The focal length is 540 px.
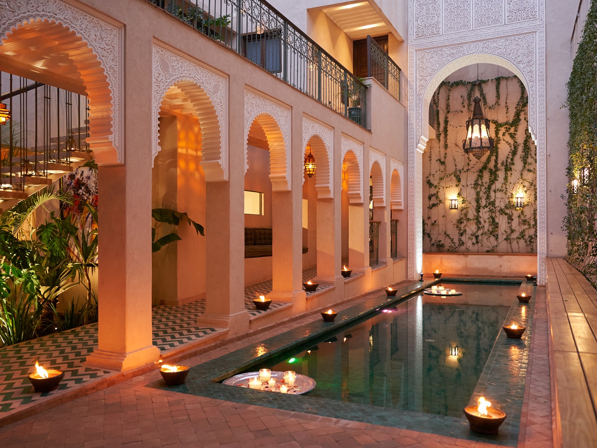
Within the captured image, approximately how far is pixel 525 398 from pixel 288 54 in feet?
34.5

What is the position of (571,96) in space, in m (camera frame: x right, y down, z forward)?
(6.09, -2.85, 12.01)

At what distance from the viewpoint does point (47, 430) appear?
3.72m

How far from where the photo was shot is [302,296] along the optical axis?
8914mm

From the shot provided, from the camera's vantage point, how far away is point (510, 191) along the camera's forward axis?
1697 cm

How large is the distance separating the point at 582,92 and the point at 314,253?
8.16 meters

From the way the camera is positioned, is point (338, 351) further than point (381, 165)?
No

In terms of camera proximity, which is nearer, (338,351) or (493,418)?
(493,418)

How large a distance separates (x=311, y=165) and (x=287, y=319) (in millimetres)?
4487

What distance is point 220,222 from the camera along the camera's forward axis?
22.7 feet

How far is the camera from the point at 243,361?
571cm

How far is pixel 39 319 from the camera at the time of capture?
23.0 ft

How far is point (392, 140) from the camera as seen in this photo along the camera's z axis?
14.0 m

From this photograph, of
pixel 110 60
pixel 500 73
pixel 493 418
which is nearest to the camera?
pixel 493 418

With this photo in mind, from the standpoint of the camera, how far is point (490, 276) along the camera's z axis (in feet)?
53.6

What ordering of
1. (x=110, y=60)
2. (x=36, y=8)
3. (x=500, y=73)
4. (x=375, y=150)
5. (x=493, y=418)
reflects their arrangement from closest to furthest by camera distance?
(x=493, y=418), (x=36, y=8), (x=110, y=60), (x=375, y=150), (x=500, y=73)

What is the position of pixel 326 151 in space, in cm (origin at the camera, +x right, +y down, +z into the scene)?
(53, -136, 1007)

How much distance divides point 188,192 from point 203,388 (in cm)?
494

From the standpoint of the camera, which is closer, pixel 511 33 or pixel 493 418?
pixel 493 418

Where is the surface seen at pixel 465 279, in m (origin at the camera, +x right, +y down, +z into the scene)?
(4.75, 1.57, 15.29)

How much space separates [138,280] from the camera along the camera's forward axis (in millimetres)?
5265

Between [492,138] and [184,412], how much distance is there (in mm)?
15245

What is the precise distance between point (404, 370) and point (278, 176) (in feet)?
11.8
